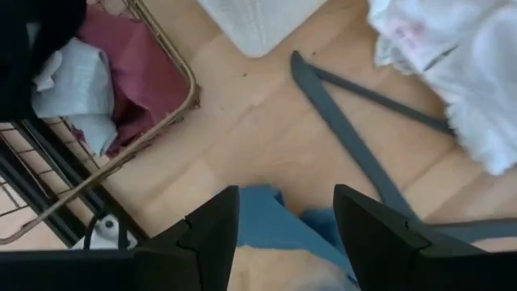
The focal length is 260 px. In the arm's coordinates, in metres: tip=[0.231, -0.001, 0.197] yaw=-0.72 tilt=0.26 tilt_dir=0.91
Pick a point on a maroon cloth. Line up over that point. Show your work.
Maroon cloth: at (148, 79)
Spot straight below the gripper: (272, 148)
Gap right in the image: about -0.119 m
Gap up in the image: about 0.072 m
Image right, in the arm's axes = (cos(yaw), sin(yaw)) = (cos(-0.72), sin(-0.72)) = (0.752, -0.659)
Image up, in the arm's axes = (-sin(yaw), cos(yaw)) = (0.659, 0.752)
Move = gap right * image right + gap up * image up = -0.119 * (0.752, -0.659) + 0.072 * (0.659, 0.752) = (-0.042, 0.133) m
Goal = tip + move = (0.231, -0.001) + (-0.042, 0.133) = (0.189, 0.132) m
Distance to move = sqrt((-0.042)^2 + 0.133^2) = 0.139 m
Lined up already (within 0.02 m)? 0.139 >= 0.02, so no
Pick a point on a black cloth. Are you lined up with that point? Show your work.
Black cloth: at (58, 14)
Spot straight below the gripper: (272, 148)
Gap right in the image: about -0.198 m
Gap up in the image: about 0.131 m
Image right, in the arm's axes = (cos(yaw), sin(yaw)) = (cos(-0.72), sin(-0.72)) = (0.752, -0.659)
Image up, in the arm's axes = (-sin(yaw), cos(yaw)) = (0.659, 0.752)
Move = gap right * image right + gap up * image up = -0.198 * (0.752, -0.659) + 0.131 * (0.659, 0.752) = (-0.063, 0.229) m
Goal = tip + move = (0.231, -0.001) + (-0.063, 0.229) = (0.168, 0.228) m
Distance to move = sqrt((-0.063)^2 + 0.229^2) = 0.238 m
Lined up (within 0.02 m)? 0.238 >= 0.02, so no
